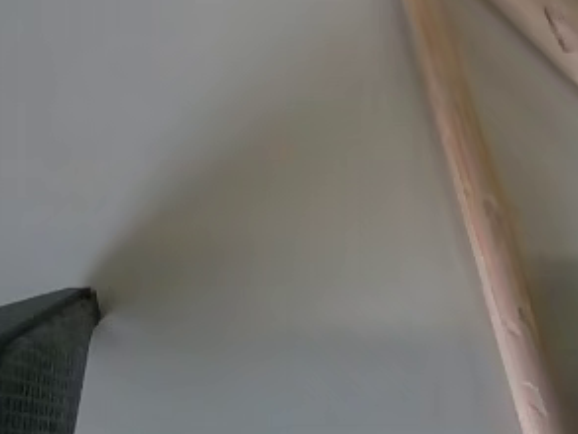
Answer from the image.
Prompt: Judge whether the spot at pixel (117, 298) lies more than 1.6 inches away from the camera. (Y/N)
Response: Y.

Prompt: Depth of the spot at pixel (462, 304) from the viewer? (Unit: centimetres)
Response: 9.9 centimetres.

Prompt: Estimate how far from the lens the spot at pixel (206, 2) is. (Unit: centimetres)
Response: 10.0 centimetres.

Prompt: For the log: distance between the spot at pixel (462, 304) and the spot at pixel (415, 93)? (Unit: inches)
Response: 1.1 inches.

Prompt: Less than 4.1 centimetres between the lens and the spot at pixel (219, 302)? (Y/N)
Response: N.

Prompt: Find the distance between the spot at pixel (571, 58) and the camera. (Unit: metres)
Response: 0.096 metres.

